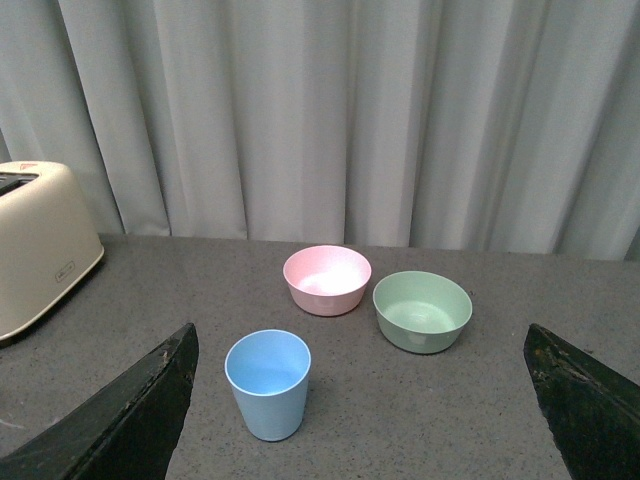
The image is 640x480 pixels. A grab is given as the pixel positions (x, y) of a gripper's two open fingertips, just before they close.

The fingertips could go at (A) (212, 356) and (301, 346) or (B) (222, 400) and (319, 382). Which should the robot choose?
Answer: B

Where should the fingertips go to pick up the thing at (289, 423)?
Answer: [[220, 387], [317, 374]]

